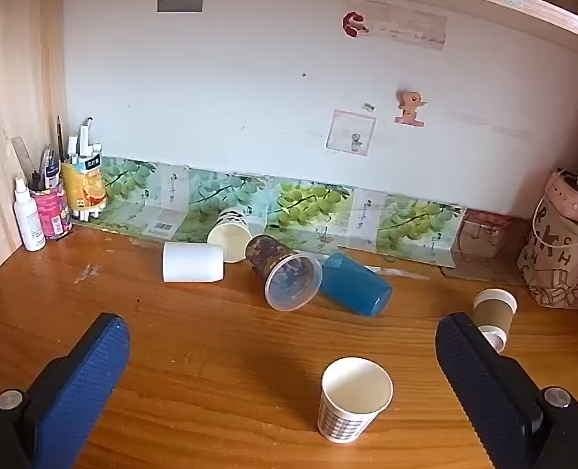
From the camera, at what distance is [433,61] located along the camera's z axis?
21.67 inches

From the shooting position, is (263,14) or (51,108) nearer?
(263,14)

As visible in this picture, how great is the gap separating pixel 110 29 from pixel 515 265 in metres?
0.917

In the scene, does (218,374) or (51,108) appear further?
(51,108)

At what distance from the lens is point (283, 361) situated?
484mm

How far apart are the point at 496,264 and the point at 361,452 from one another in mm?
505

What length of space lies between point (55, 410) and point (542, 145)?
0.768 metres

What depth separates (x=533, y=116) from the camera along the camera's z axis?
1.871 ft

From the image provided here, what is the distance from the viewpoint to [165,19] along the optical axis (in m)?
0.557

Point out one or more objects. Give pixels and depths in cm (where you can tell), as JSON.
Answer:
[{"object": "clear plastic cup", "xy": [286, 273]}, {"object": "cream cup", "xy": [229, 231], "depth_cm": 61.7}, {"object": "white cup", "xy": [193, 263], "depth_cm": 56.1}, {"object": "blue cup", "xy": [355, 292], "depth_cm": 55.0}, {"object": "wooden counter", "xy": [215, 442], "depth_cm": 37.3}]

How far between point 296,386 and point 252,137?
1.376 feet

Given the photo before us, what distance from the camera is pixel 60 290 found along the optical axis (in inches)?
20.70

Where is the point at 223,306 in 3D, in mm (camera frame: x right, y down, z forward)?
(-95, 105, 556)

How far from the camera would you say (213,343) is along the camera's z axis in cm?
49.5

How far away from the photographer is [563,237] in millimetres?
551

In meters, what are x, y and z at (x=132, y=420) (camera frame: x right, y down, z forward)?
(-0.174, 0.213, 0.377)

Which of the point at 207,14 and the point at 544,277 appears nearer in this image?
the point at 207,14

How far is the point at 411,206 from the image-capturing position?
2.270 feet
